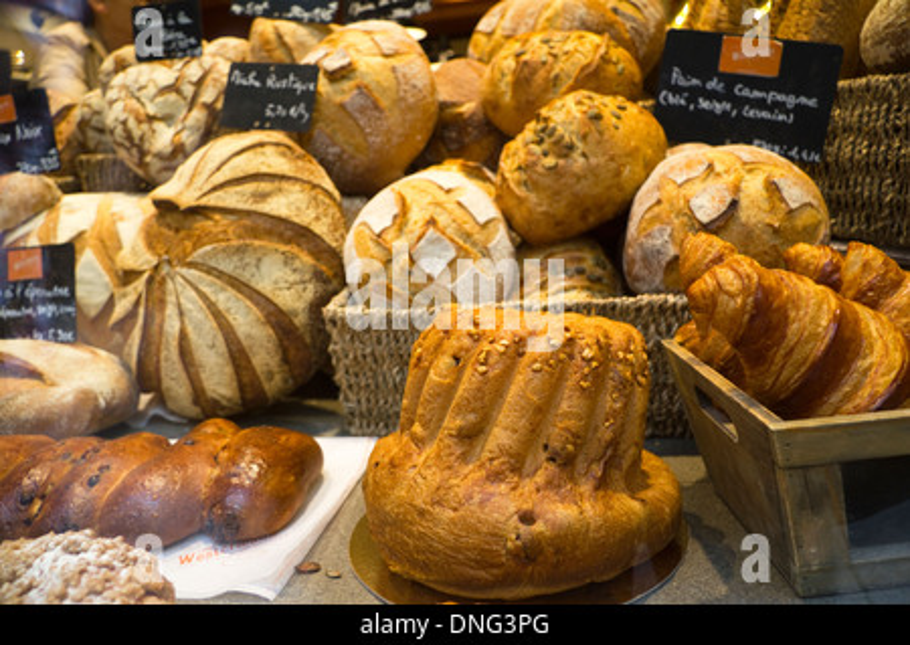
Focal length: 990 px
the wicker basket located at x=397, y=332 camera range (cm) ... 99
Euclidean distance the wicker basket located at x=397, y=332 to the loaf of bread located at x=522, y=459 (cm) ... 29
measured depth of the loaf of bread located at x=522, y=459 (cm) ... 74
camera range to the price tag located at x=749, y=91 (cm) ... 108
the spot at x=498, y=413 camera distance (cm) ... 74
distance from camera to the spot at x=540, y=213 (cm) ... 101
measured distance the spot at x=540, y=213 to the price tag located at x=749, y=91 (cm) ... 28
